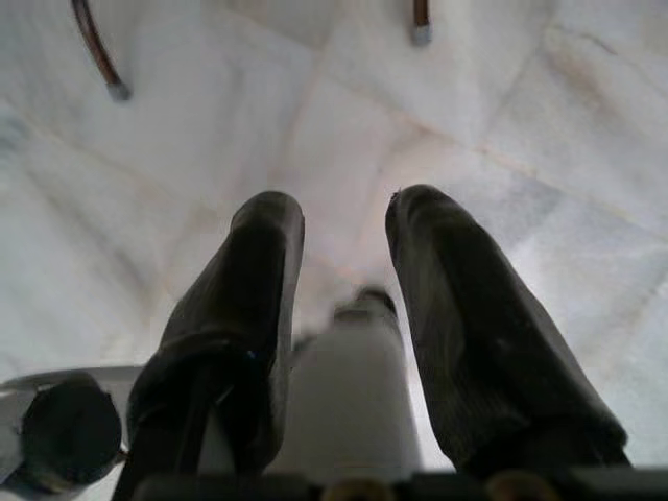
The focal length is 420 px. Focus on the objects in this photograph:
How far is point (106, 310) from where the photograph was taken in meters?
0.70

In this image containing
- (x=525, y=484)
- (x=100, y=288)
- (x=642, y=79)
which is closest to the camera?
(x=525, y=484)

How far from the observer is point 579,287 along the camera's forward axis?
2.084 feet

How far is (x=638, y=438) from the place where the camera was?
630 mm

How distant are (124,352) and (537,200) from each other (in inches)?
27.26

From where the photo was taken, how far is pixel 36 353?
2.403 feet

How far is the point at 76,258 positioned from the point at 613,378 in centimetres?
86.7

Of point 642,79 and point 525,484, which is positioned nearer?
point 525,484

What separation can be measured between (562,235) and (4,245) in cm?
91.3

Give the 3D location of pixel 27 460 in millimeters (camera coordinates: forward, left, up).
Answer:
(317, 230, -161)

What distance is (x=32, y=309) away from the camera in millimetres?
730

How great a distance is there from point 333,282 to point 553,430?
57.6 cm

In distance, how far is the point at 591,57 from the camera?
2.038 ft

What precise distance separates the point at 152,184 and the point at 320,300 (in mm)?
323

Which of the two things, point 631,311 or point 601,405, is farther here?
point 631,311

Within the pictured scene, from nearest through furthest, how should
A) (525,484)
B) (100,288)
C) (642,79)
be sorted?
(525,484) → (642,79) → (100,288)

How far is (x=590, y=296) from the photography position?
2.083 ft

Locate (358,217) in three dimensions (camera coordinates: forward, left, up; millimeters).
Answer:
(641, -35, 42)

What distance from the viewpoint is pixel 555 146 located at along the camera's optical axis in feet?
2.06

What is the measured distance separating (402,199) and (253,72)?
24.96 inches

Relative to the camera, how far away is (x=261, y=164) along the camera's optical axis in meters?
0.65

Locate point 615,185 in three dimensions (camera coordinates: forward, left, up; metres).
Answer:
(0.623, -0.411, 0.089)

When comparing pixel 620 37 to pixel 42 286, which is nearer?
pixel 620 37
